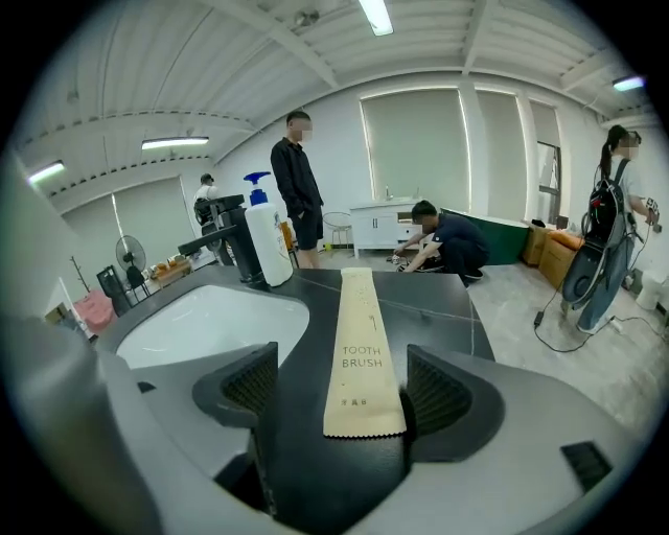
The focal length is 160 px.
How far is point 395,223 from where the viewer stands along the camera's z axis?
1.99m

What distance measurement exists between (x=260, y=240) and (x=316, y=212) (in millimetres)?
1208

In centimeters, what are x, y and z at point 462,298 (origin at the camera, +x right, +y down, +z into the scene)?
(16.0, 3.7, 16.8)

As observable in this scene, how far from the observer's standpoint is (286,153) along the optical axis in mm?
1054

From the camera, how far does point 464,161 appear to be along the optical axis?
5.554 feet

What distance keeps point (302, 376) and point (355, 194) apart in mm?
2827

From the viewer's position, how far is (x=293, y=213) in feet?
4.09

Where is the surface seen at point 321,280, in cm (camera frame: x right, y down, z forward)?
(-2.7, 1.9, 27.4)

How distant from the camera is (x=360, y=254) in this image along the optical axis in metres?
2.56

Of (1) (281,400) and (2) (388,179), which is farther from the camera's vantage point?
(2) (388,179)

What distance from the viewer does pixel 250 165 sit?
9.577ft

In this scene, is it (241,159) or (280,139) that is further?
(241,159)

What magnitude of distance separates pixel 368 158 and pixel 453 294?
276.9cm

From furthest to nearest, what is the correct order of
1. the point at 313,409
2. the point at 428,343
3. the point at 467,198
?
the point at 467,198, the point at 428,343, the point at 313,409

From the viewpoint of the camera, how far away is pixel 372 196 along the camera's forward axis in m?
2.48

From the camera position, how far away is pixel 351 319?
0.501 ft

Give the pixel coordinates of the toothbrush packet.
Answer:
(362, 351)

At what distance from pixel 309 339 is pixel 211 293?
1.079 ft
